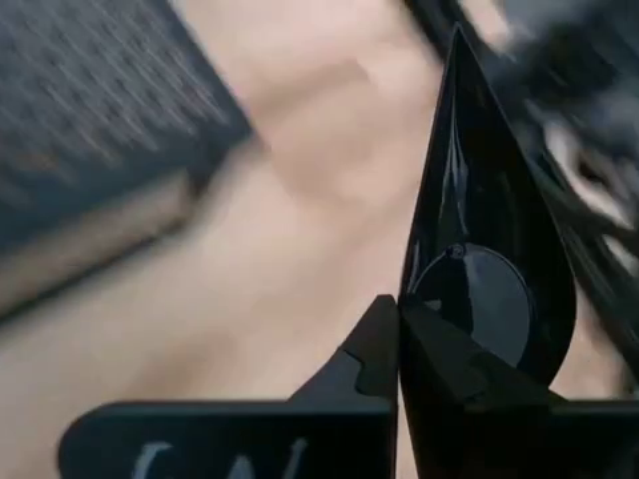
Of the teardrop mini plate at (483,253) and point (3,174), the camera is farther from point (3,174).
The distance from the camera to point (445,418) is 62 millimetres.
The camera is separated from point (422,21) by 485 millimetres.
